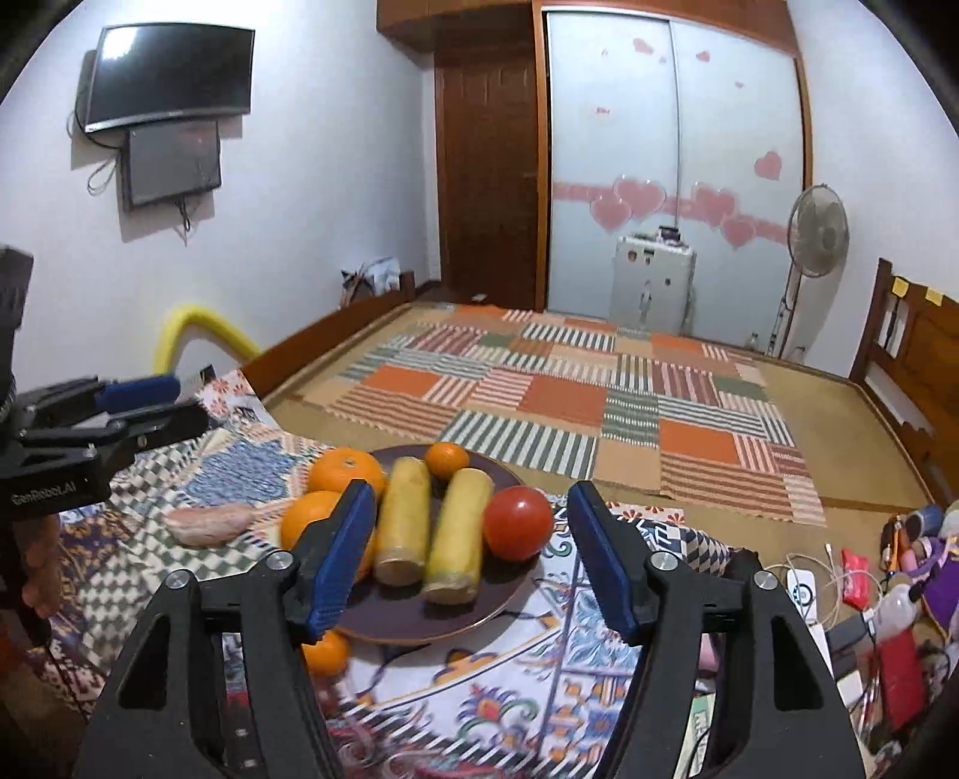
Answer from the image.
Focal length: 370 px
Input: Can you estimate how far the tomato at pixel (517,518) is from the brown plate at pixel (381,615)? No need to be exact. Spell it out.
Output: four inches
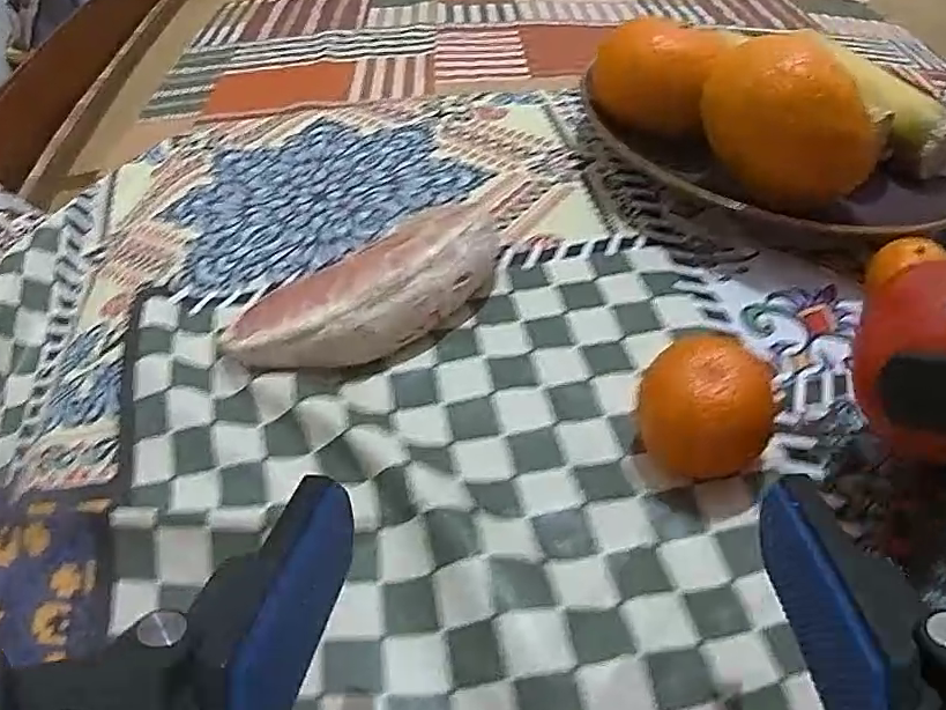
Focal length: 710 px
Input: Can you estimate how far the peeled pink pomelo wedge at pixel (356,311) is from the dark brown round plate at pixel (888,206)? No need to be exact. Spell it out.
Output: eight inches
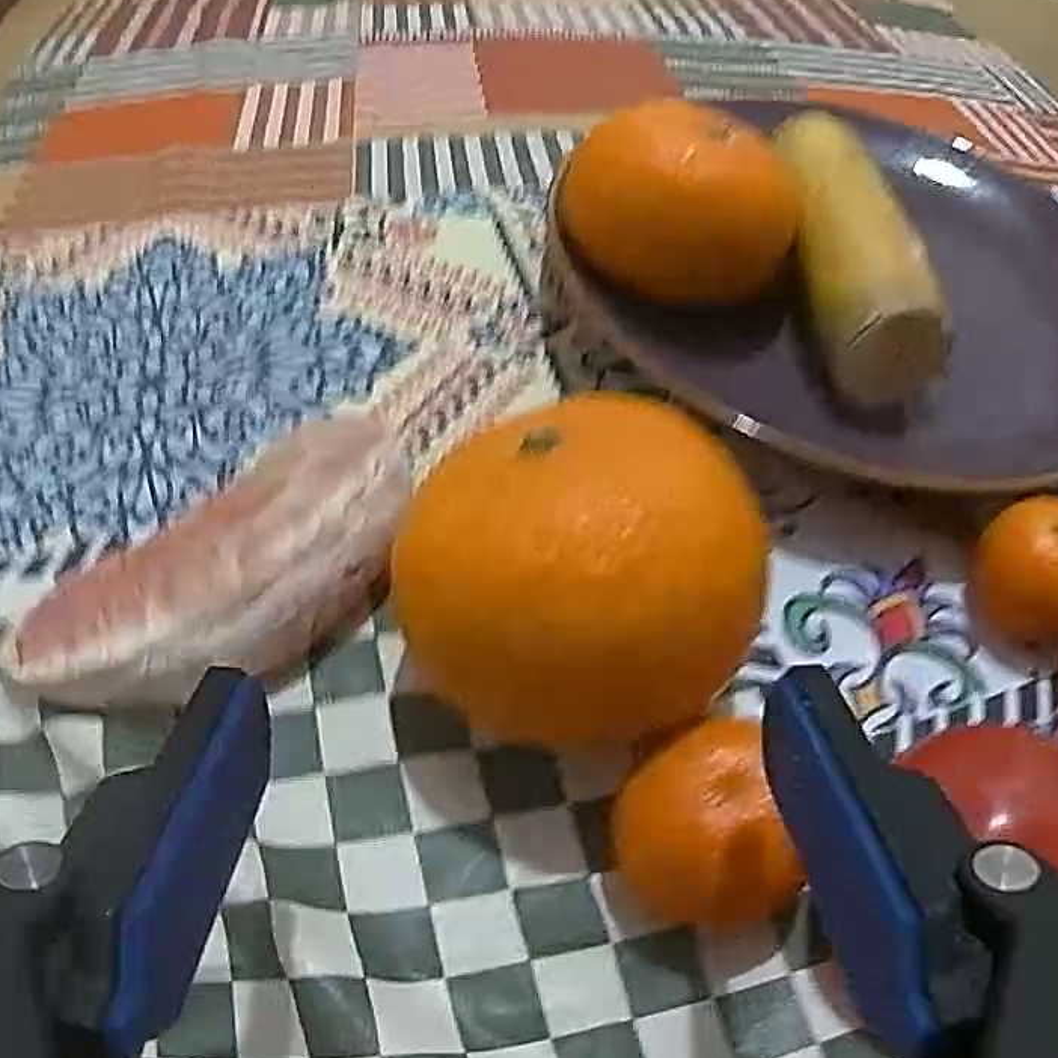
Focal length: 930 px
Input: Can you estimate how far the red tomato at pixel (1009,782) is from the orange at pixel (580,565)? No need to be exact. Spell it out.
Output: three inches
